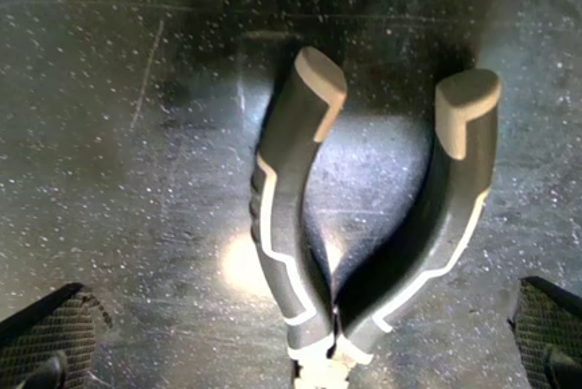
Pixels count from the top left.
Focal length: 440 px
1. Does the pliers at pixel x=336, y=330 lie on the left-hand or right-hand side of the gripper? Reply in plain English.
In the photo, the pliers at pixel x=336, y=330 is found to the right of the gripper.
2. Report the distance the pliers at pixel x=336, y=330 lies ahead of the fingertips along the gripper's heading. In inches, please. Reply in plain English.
For the fingertips to be even with the pliers at pixel x=336, y=330, the arm must advance 1.4 in.
